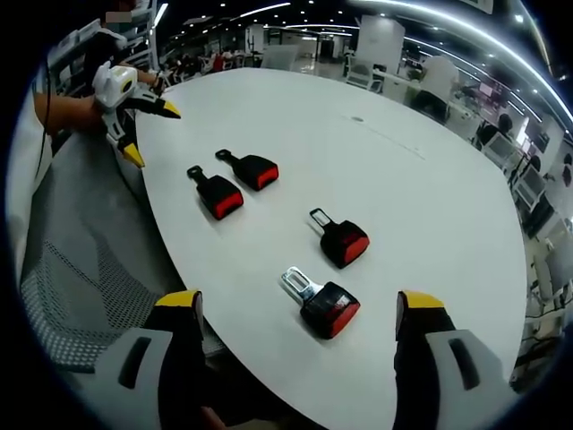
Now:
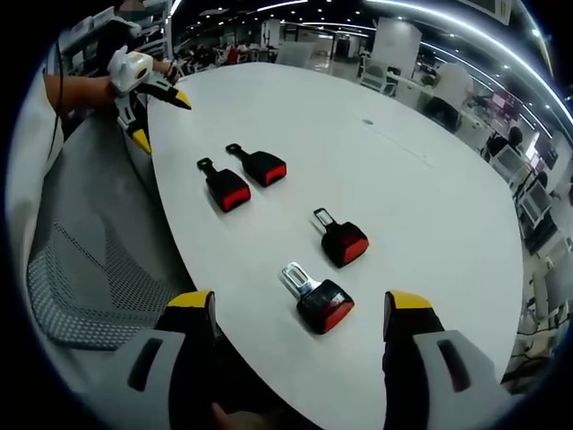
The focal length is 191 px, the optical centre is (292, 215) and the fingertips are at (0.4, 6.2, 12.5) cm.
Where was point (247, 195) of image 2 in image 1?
[240, 201]
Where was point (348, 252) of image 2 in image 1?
[349, 251]
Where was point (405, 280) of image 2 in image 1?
[407, 276]
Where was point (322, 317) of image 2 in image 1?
[328, 321]
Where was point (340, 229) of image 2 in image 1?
[339, 229]
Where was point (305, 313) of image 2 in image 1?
[309, 319]
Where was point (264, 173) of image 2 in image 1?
[256, 177]
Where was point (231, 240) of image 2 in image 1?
[225, 248]
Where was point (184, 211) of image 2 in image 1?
[177, 221]
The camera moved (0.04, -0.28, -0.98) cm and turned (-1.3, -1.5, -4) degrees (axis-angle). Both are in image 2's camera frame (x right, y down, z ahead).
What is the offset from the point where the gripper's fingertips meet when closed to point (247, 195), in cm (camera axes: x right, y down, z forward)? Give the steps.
In image 1: (240, 201)
Lens distortion: small
Corrected for the turn = (240, 201) rotated by (1.3, 1.5, 4) degrees = (246, 193)
Parallax in y = 193 − 195 = -2 px, too small to triangulate
Depth by eye ≈ 29.1 cm
Right of the camera ≈ -7.0 cm
Down from the camera ≈ -3.1 cm
From the fingertips = (right, down, depth) − fingertips = (-7.0, -3.1, 29.1) − (0.4, 6.2, 12.5) = (-7.4, -9.3, 16.6) cm
Would the fingertips close on that exact spot? no
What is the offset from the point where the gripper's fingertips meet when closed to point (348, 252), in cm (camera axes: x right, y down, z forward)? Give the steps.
In image 1: (349, 251)
Lens distortion: small
Corrected for the turn = (349, 251) rotated by (1.3, 1.5, 4) degrees = (352, 251)
Parallax in x = 352 − 348 = 4 px, too small to triangulate
Depth by eye ≈ 23.5 cm
Right of the camera ≈ 7.3 cm
Down from the camera ≈ 4.7 cm
From the fingertips = (right, down, depth) − fingertips = (7.3, 4.7, 23.5) − (0.4, 6.2, 12.5) = (6.9, -1.5, 11.0) cm
Would the fingertips close on that exact spot? no
